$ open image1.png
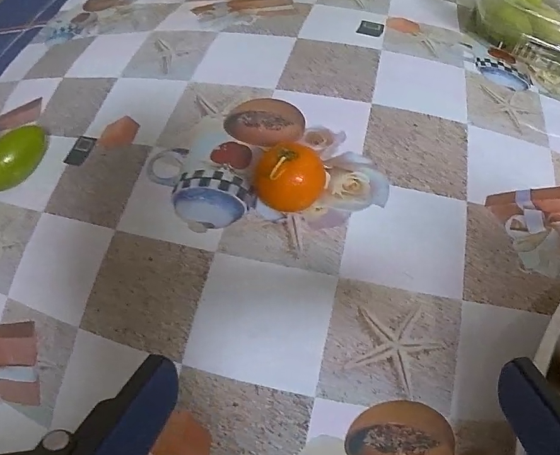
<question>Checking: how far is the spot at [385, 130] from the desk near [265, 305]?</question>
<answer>5.2 inches</answer>
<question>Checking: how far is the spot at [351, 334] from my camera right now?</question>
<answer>7.2 inches</answer>
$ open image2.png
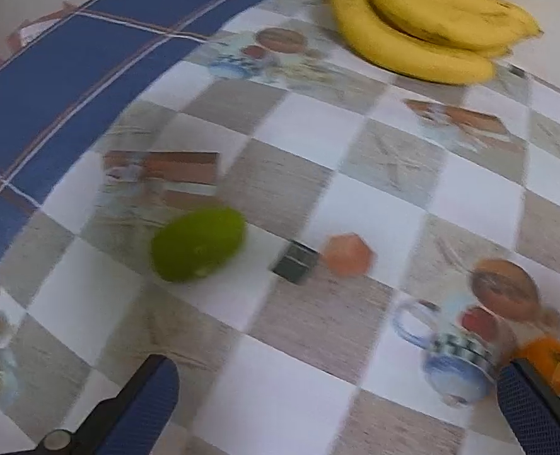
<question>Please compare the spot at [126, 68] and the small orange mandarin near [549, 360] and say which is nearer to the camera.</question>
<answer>the small orange mandarin near [549, 360]</answer>
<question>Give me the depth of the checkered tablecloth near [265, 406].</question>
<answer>7.2 inches</answer>
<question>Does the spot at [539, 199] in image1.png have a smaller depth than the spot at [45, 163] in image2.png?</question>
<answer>yep</answer>
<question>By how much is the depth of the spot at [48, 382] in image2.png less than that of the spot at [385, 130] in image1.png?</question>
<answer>2.0 inches</answer>
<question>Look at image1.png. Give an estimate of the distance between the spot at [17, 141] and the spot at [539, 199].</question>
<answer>14.1 inches</answer>
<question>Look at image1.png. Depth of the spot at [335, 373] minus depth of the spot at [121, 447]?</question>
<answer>3.9 inches</answer>
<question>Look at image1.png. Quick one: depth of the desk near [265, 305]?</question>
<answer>7.6 inches</answer>
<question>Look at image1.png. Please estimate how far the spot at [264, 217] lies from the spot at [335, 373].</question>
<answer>3.6 inches</answer>
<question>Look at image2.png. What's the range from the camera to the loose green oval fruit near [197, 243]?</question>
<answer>7.9 inches</answer>
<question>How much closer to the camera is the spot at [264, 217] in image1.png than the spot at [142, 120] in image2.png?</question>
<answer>3.0 inches</answer>
